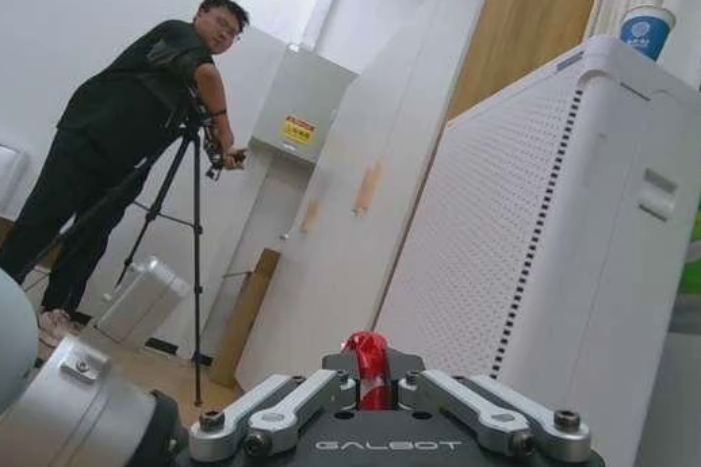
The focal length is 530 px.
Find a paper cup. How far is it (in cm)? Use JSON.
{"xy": [647, 31], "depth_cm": 92.1}
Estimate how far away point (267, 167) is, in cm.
323.0
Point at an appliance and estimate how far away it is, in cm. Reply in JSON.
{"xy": [554, 214], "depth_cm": 81.5}
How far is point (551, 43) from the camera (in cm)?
152.6
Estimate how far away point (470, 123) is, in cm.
122.0
